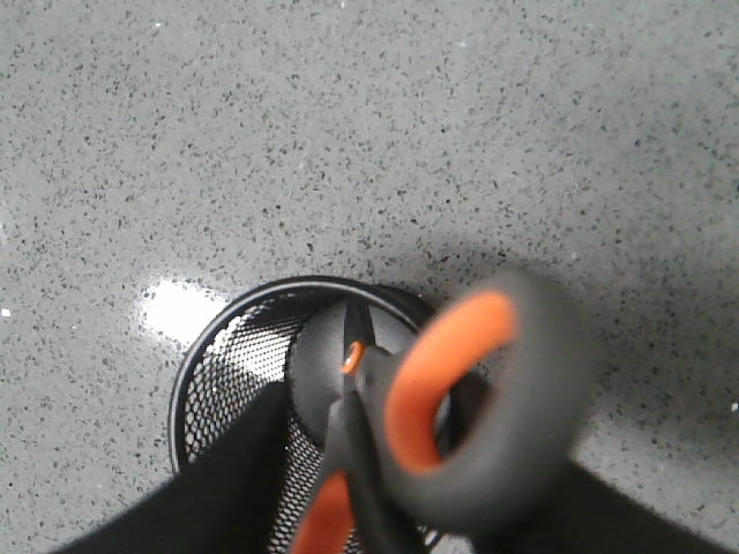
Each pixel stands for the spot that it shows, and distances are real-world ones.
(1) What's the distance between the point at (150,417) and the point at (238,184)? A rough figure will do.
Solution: Somewhere around 117 millimetres.
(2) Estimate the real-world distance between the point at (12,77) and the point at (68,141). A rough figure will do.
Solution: About 47 millimetres.
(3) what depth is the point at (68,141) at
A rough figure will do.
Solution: About 281 millimetres from the camera.
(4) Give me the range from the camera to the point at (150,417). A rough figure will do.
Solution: 268 millimetres from the camera.
